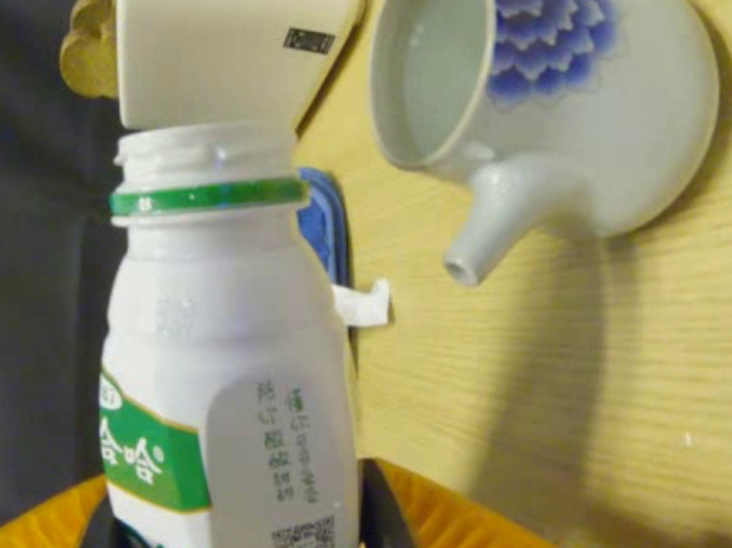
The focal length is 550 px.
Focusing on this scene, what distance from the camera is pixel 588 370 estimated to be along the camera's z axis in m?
0.154

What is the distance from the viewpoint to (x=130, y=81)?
32.4 cm

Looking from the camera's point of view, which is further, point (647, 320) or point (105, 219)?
point (105, 219)

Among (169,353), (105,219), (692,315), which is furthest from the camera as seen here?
(105,219)

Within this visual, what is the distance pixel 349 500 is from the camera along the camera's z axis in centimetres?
10.2

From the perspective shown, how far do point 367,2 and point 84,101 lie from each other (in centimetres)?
29.1

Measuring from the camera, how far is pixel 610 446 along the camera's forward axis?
140 millimetres

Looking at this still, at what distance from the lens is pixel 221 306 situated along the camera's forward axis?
8.6cm

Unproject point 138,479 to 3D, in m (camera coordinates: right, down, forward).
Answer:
(-0.041, 0.046, 0.089)

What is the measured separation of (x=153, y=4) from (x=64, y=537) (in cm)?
29.7

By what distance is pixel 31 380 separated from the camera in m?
0.373

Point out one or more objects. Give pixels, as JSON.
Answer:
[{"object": "water bottle", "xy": [228, 422]}]

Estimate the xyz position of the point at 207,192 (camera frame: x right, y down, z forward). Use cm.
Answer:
(-2.6, -1.5, 8.4)

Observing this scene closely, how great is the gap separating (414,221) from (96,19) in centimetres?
29.0

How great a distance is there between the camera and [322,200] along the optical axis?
0.320 meters

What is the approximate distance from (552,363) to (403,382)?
0.325ft

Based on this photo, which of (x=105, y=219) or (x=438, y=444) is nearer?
(x=438, y=444)

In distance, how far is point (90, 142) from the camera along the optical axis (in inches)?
16.46
